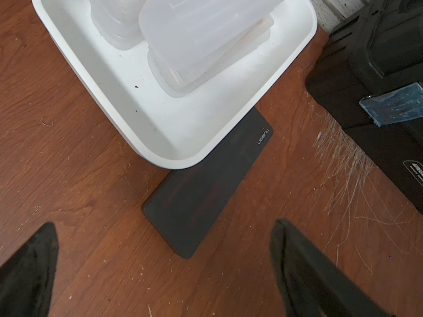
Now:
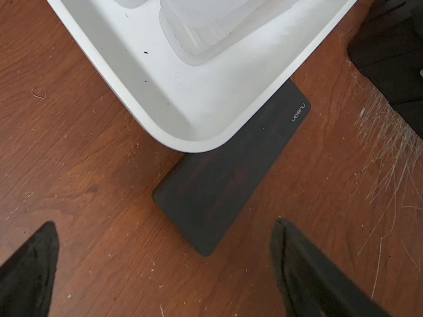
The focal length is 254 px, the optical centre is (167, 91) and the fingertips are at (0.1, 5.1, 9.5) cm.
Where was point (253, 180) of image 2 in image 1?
[225, 194]
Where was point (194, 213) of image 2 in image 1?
[176, 222]
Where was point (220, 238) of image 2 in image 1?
[197, 246]
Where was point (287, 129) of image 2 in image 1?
[253, 150]
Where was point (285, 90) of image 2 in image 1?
[250, 116]
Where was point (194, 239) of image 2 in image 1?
[177, 246]
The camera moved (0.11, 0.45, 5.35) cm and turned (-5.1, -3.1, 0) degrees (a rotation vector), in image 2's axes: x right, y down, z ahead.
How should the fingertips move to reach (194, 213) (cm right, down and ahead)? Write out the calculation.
In image 1: (176, 222)
Lens distortion: small, but non-square pixels can throw off triangulation
Estimated depth ≈ 22.5 cm
Right of the camera ≈ 2.4 cm
Down from the camera ≈ 10.1 cm
From the fingertips = (right, down, depth) - fingertips = (2.4, 10.1, 22.5) - (0.1, 5.1, 9.5) = (2.3, 5.0, 13.0) cm
Between the fingers? no
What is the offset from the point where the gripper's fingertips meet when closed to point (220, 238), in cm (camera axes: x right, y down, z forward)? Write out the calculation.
In image 1: (197, 246)
Lens distortion: small, but non-square pixels can throw off triangulation
Estimated depth ≈ 22.6 cm
Right of the camera ≈ 4.7 cm
Down from the camera ≈ 12.2 cm
From the fingertips = (right, down, depth) - fingertips = (4.7, 12.2, 22.6) - (0.1, 5.1, 9.5) = (4.6, 7.1, 13.1) cm
Between the fingers? no
